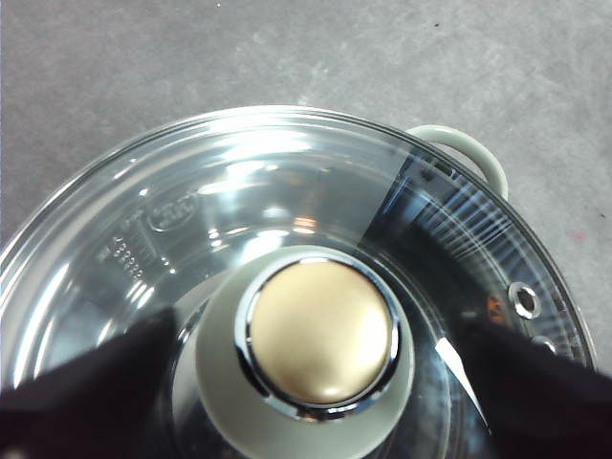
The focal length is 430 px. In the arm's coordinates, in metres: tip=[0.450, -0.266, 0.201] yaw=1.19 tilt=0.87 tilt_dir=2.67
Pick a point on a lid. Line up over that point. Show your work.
Lid: pixel (143, 238)
Going straight down, the gripper lands at: (312, 317)
Gap right in the image ≈ -0.073 m
Gap up in the image ≈ 0.056 m
Image right, in the arm's axes = (cos(yaw), sin(yaw)) = (cos(1.19), sin(1.19)) = (0.372, 0.928)
Image up, in the arm's axes = (-sin(yaw), cos(yaw)) = (-0.928, 0.372)
Move = gap right × image right + gap up × image up = -0.073 × (0.372, 0.928) + 0.056 × (-0.928, 0.372) = (-0.079, -0.047) m
Goal = tip + move = (0.450, -0.266) + (-0.079, -0.047) = (0.371, -0.313) m
Distance to move = √((-0.079)² + (-0.047)²) = 0.092 m
Lined up already (within 0.02 m)? 0.092 ≥ 0.02, so no
